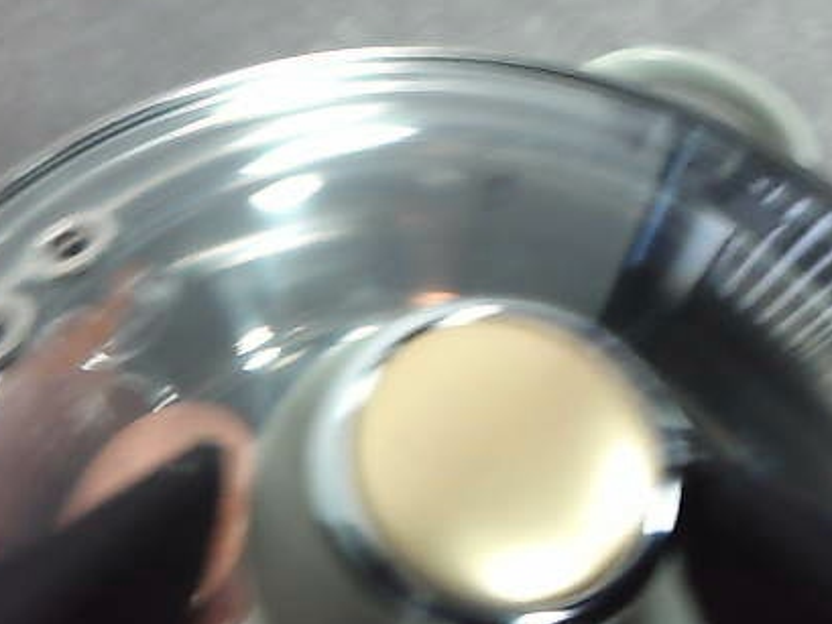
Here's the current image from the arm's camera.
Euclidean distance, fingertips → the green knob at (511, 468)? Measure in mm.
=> 19 mm
